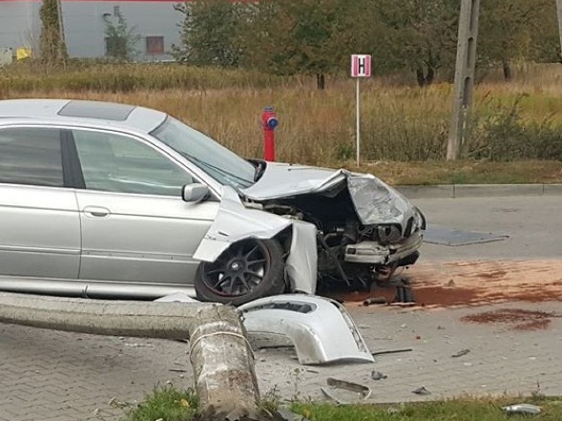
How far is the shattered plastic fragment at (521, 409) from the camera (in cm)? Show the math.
Edge pixels: (501, 409), (541, 409)
Physical size ≈ 21.7 cm
Size in pixels = 541 - 501 = 40 px
Focal length ≈ 1080 px
Depth = focal length · physical size / size in pixels = 1080 · 21.7 / 40 = 585.9 cm
